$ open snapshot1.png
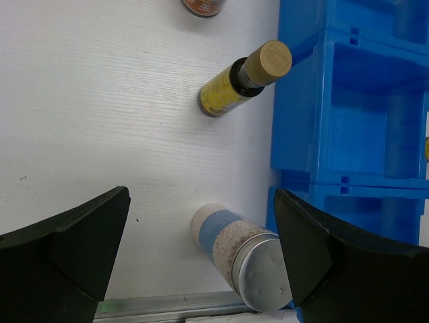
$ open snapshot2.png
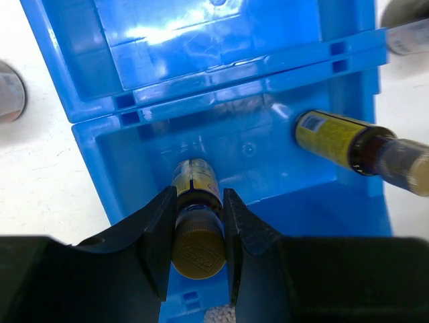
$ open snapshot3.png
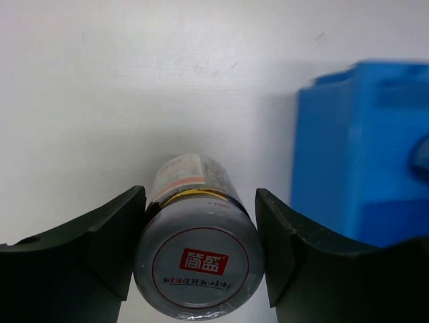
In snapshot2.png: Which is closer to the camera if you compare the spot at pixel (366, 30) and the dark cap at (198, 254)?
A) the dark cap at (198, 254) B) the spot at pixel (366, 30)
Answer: A)
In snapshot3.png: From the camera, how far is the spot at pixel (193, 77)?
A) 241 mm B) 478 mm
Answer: A)
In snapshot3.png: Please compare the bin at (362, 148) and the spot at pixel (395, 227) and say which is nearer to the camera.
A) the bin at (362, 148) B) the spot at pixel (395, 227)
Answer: A)
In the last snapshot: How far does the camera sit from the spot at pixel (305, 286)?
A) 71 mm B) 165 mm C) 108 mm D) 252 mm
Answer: A)
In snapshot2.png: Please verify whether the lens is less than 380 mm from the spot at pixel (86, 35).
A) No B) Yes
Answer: B)
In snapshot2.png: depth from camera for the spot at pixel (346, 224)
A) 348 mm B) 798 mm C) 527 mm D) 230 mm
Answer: D)
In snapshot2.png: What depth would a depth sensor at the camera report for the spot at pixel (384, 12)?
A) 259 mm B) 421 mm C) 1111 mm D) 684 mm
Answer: A)
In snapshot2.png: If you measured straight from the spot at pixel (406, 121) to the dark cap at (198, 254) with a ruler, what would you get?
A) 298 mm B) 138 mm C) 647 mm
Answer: A)
